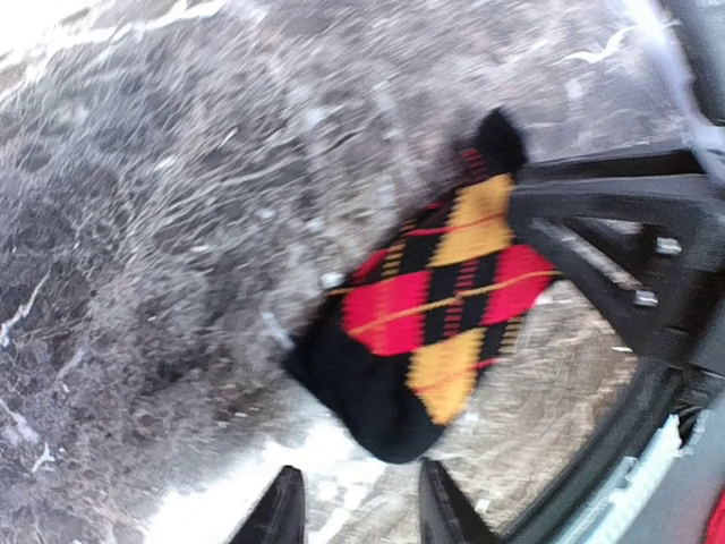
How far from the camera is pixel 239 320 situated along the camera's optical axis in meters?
0.153

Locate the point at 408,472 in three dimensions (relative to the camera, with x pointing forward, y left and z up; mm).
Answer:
(169, -27, -95)

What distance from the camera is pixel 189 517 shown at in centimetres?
13.7

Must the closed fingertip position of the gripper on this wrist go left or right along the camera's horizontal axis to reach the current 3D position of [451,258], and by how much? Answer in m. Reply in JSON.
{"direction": "right", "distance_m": 0.041}

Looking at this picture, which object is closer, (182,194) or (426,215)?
(182,194)

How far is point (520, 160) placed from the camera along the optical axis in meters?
0.178

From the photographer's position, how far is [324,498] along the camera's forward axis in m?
0.156

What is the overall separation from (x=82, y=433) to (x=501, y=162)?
0.740 feet

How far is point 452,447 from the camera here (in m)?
0.178

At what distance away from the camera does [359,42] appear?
0.183 meters

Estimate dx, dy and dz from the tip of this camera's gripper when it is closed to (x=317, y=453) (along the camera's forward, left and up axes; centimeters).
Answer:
(6.7, 1.8, -2.7)

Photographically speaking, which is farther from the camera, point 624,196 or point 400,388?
point 400,388

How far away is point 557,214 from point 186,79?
6.66 inches

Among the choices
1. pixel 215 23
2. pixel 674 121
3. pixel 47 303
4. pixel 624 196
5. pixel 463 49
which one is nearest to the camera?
pixel 624 196

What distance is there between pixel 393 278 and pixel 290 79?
0.347 ft

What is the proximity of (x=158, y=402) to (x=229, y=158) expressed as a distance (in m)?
0.107

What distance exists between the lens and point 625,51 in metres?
0.280

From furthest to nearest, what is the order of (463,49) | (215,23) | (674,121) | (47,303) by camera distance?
(674,121) > (463,49) > (215,23) > (47,303)

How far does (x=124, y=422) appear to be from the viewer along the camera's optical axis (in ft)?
0.439

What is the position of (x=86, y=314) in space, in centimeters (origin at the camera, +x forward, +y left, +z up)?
(13.3, 10.9, -1.7)

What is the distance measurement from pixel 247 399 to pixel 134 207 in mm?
93

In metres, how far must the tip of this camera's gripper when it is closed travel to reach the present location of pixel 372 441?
0.068

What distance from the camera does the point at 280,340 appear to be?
158 mm

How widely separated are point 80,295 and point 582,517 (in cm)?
32.4

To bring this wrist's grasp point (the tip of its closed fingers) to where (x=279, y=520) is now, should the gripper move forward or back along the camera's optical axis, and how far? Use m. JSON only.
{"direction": "back", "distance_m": 0.028}

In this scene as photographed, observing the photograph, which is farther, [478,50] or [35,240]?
[478,50]

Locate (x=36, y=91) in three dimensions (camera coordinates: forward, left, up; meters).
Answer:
(0.130, 0.152, 0.088)
